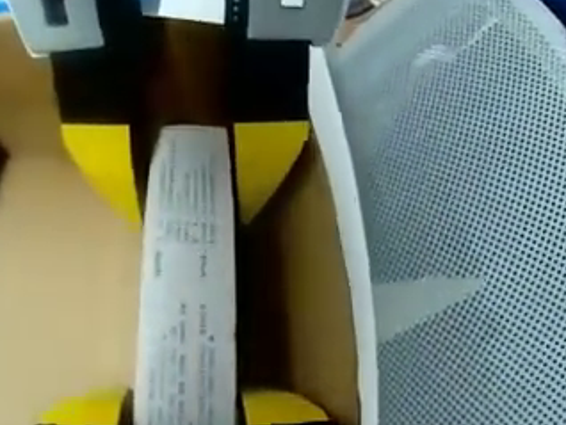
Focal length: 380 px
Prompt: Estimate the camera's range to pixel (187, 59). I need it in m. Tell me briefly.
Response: Seen from the camera, pixel (187, 59) lies at a depth of 0.125m.

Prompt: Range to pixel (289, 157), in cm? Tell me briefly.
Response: Pixel (289, 157) has a depth from the camera of 10.8cm.

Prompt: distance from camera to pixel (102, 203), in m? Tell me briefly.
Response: From where the picture was taken, pixel (102, 203) is about 0.161m away.

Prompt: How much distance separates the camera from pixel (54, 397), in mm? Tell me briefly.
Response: In camera coordinates, pixel (54, 397) has a depth of 116mm.

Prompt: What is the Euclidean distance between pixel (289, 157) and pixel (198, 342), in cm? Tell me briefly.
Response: Straight-line distance, pixel (289, 157) to pixel (198, 342): 5.8cm.

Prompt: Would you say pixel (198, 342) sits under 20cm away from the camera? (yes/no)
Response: yes

